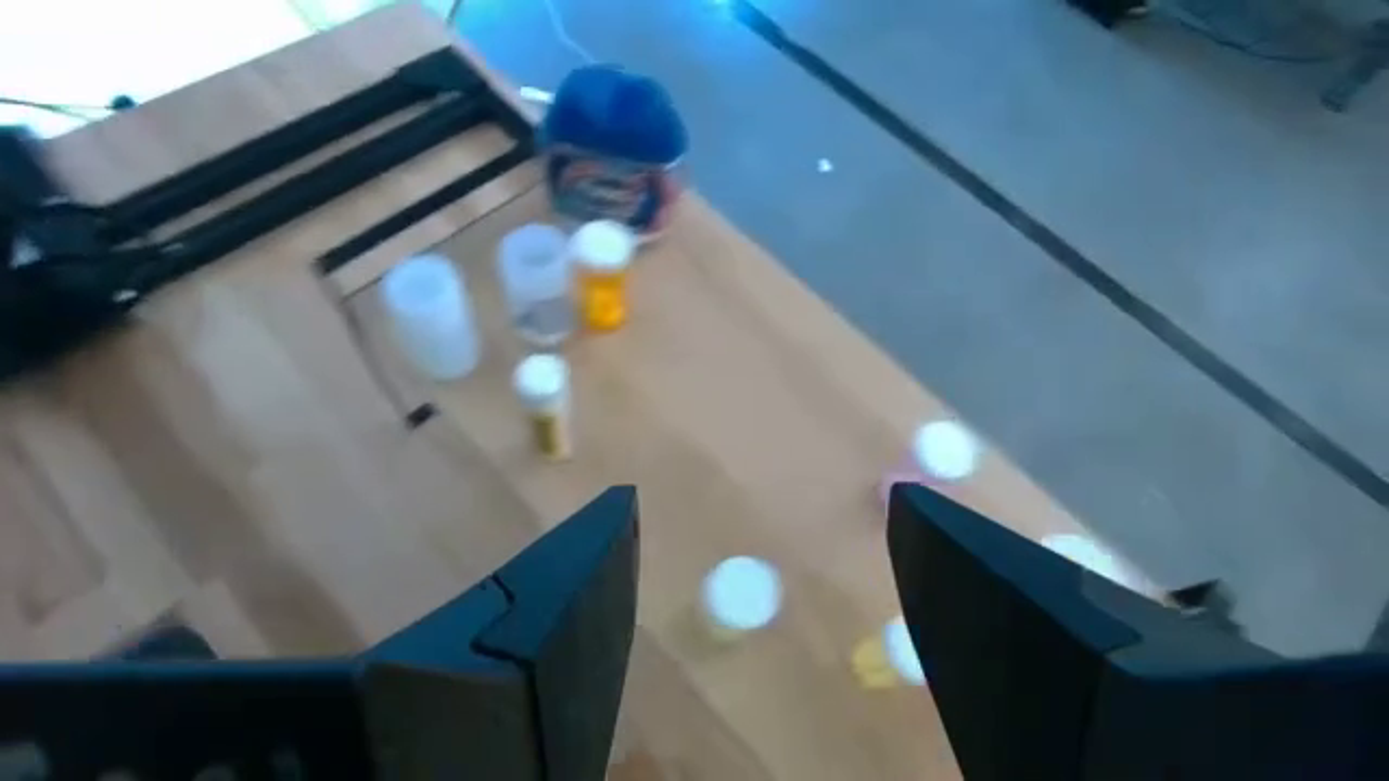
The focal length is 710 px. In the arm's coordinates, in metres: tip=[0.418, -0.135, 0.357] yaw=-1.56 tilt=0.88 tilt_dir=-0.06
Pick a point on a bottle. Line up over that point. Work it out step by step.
Bottle: pixel (422, 285)
Going straight down, the gripper lands at: (691, 688)
Error right in the image ~ -0.122 m
Error up in the image ~ 0.153 m
Image right, in the arm's axes = (cos(yaw), sin(yaw)) = (cos(-1.56), sin(-1.56)) = (0.011, -1.000)
Image up, in the arm's axes = (-sin(yaw), cos(yaw)) = (1.000, 0.011)
Move = error right * image right + error up * image up = -0.122 * (0.011, -1.000) + 0.153 * (1.000, 0.011) = (0.152, 0.124) m
Target = tip + move = (0.418, -0.135) + (0.152, 0.124) = (0.570, -0.011) m
Length of the move = sqrt(0.152**2 + 0.124**2) = 0.196 m
Lined up before the move (within 0.02 m)? 0.196 >= 0.02, so no
